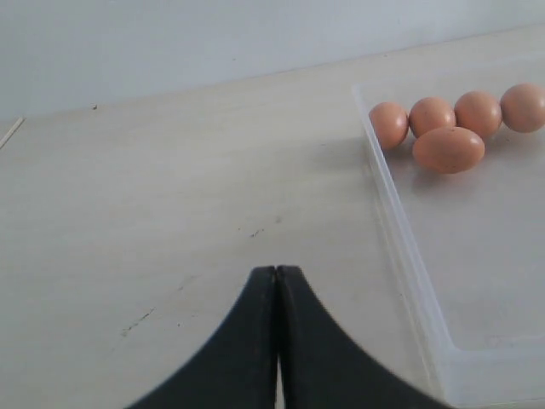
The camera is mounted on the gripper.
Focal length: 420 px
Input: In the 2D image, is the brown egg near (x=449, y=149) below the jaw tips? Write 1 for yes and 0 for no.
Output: 0.
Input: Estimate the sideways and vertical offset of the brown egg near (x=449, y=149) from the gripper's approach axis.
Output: It's 0.150 metres to the right and 0.026 metres down in the gripper's frame.
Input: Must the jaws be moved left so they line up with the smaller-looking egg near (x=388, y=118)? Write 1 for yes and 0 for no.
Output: 0
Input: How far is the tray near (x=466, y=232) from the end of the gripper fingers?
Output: It measures 0.262 metres.
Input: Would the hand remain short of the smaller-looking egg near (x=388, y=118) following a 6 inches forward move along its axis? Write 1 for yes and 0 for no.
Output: 1
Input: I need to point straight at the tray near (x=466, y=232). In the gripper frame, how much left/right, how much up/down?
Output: In the gripper frame, pointing the fingers straight at the tray near (x=466, y=232) calls for a shift of 0.152 metres to the right and 0.079 metres down.
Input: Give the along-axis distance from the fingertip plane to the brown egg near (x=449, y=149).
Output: Around 0.247 metres to go.
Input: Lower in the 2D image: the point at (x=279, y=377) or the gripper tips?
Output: In the 2D image, the point at (x=279, y=377) appears lower than the gripper tips.
